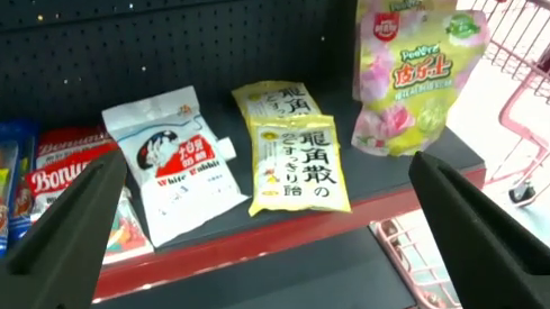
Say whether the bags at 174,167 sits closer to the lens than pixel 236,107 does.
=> Yes
